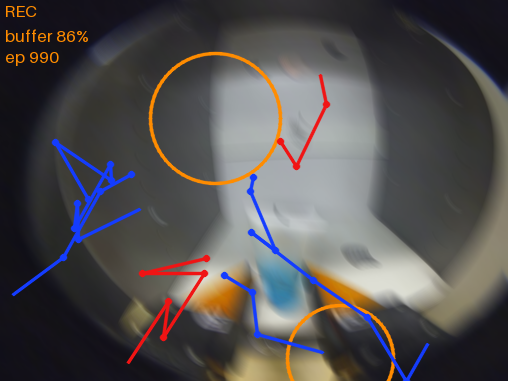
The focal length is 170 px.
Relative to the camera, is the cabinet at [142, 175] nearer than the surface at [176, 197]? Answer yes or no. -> yes
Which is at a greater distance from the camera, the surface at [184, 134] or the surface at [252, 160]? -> the surface at [252, 160]
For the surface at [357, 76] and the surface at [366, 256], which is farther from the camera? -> the surface at [357, 76]
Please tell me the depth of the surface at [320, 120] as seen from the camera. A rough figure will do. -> around 294 mm
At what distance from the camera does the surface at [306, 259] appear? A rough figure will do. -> around 105 mm
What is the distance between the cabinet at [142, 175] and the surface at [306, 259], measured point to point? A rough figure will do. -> around 168 mm
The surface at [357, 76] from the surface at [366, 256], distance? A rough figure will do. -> around 417 mm
